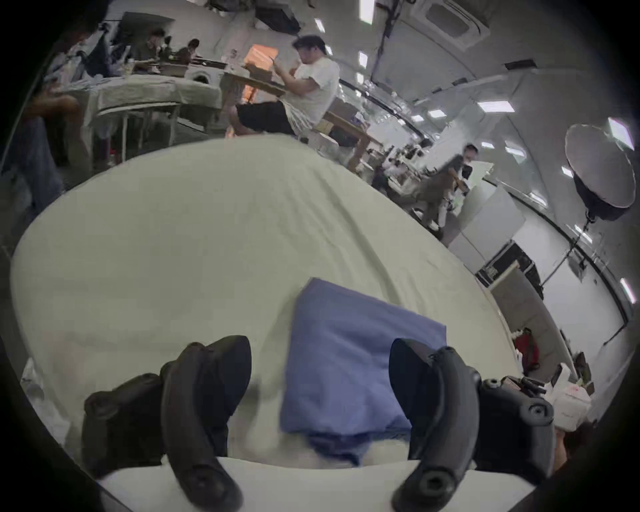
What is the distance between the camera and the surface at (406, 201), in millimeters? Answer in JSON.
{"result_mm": 3602}

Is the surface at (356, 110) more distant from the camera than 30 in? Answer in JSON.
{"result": true}

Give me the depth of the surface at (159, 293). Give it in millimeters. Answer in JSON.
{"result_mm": 131}

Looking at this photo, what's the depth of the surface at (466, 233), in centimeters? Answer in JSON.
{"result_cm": 276.2}

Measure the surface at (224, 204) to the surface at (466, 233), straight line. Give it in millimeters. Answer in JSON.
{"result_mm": 3756}

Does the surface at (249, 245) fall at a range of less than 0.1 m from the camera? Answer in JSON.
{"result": false}

